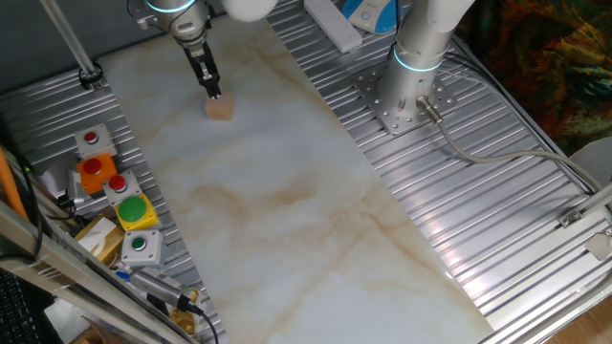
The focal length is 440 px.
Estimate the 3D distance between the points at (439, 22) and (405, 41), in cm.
10.2
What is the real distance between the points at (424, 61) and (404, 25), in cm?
10.1
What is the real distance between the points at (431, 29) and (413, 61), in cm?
10.9
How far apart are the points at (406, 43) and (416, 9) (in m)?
0.093
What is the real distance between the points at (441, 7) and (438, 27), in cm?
6.6
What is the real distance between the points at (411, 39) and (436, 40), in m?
0.055
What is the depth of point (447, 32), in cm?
98.8
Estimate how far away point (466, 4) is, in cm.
92.0
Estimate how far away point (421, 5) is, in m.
0.927
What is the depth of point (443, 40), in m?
1.007
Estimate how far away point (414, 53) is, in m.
1.040
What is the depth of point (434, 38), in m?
0.991
